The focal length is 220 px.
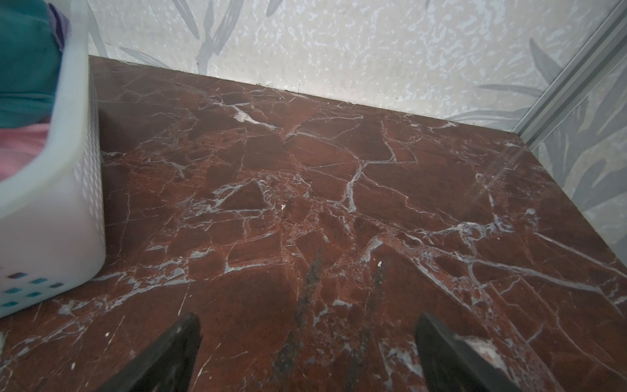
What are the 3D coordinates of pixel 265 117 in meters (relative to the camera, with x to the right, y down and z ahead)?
(-0.062, -0.109, 0.324)

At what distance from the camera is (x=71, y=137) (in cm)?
10.6

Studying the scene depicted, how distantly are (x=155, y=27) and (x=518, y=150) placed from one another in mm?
633

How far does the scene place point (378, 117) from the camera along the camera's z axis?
35.4cm

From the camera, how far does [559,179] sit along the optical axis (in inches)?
13.81

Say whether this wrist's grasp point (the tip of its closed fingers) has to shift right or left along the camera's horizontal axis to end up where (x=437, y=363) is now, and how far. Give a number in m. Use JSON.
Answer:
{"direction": "right", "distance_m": 0.049}

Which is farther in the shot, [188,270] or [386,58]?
[386,58]

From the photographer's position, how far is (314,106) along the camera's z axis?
35.8 centimetres

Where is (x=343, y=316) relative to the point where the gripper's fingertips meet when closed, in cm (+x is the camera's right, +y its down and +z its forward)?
(2.8, 3.2, 6.8)

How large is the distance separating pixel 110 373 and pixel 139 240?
3.42 inches

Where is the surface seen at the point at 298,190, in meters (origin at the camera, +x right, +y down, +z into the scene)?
(-0.009, -0.005, 0.237)

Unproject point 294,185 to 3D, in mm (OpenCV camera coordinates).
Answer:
(-14, -11, 242)

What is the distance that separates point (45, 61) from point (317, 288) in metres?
0.270

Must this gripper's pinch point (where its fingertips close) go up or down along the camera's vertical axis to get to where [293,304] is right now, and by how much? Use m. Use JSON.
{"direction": "down", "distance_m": 0.025}

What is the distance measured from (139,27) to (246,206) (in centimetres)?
42.0

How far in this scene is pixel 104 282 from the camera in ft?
0.524

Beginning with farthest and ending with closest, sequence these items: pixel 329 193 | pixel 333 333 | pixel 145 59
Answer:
pixel 145 59, pixel 329 193, pixel 333 333

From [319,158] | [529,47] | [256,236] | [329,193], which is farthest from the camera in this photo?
[529,47]

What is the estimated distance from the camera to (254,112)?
0.328 metres

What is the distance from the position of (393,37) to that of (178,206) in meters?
0.384

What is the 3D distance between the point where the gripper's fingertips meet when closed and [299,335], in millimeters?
69

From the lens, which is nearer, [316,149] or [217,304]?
[217,304]

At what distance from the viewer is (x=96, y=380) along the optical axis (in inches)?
4.98

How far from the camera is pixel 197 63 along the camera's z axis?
41.9 centimetres

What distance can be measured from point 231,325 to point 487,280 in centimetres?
21.5

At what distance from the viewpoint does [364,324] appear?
0.525 ft
